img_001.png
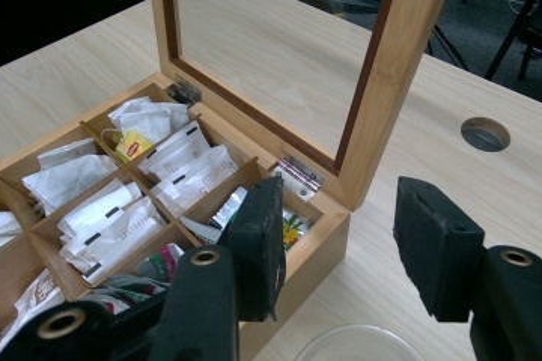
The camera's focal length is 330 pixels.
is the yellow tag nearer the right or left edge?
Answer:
left
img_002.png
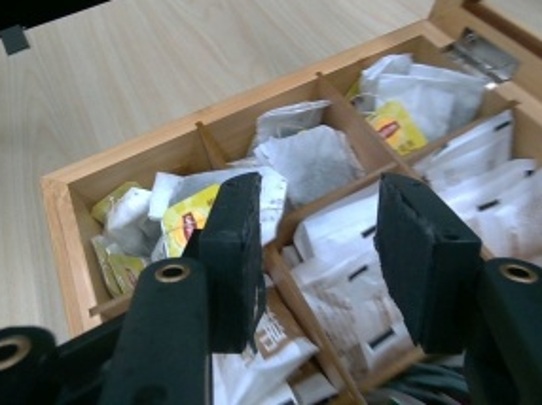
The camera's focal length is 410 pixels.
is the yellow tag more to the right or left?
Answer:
left
